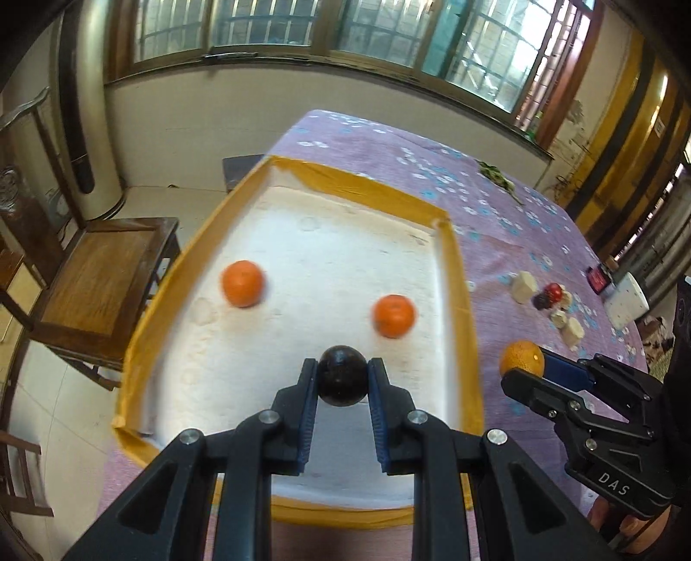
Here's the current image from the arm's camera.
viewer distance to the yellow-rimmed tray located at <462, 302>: 22.2 centimetres
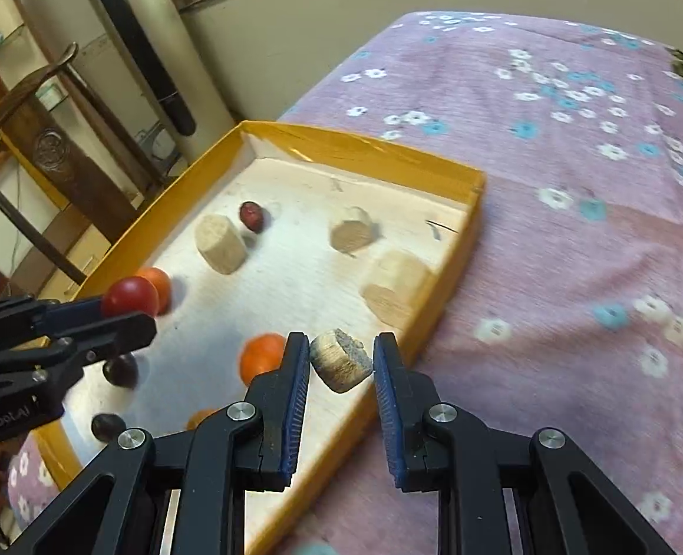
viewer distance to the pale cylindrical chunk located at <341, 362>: 11.7 centimetres
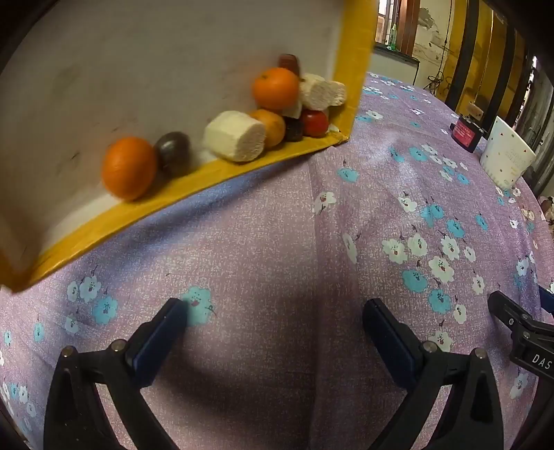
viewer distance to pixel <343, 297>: 11.4 centimetres
